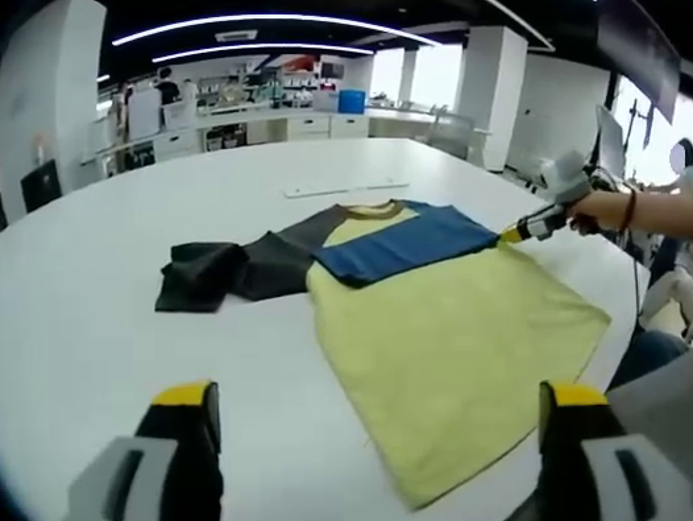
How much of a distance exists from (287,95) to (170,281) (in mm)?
5831

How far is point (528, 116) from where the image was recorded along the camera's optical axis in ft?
12.469

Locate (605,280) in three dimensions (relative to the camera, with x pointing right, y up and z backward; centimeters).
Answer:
(48.7, -3.4, -35.6)

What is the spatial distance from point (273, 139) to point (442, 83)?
4.106 m

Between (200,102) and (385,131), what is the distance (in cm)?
383.8

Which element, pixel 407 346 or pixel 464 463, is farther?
pixel 407 346

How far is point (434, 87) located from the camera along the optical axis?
4.904 meters

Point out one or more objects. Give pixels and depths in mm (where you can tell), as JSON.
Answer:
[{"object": "round white table", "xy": [62, 302]}, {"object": "yellow T-shirt", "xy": [457, 342], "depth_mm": 253}, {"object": "thin white strip", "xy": [345, 191], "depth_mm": 576}]

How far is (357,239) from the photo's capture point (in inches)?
15.70

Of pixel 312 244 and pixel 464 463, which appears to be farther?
pixel 312 244

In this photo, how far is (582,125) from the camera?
9.521 ft

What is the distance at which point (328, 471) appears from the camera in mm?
153

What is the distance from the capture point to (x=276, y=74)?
16.068ft

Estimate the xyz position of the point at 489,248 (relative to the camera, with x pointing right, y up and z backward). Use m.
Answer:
(0.232, 0.021, -0.412)

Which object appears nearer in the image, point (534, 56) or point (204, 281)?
point (204, 281)

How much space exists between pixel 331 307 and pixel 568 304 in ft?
1.078

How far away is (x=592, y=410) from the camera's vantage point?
0.057 metres

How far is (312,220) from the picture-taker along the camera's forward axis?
0.443 m
